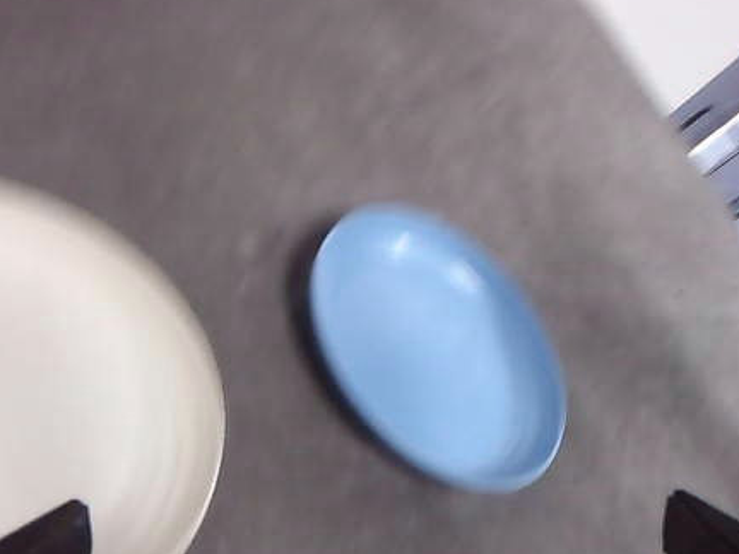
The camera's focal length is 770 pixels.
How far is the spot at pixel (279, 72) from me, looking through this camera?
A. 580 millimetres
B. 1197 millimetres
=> A.
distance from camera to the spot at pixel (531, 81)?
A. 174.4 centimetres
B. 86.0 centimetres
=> B.
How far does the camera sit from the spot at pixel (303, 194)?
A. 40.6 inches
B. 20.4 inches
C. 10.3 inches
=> B.
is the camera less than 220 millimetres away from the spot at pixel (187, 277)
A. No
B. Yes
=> A.
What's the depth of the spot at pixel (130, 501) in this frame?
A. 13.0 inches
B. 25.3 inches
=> A.
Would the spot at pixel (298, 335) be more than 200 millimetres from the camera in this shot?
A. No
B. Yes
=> B.
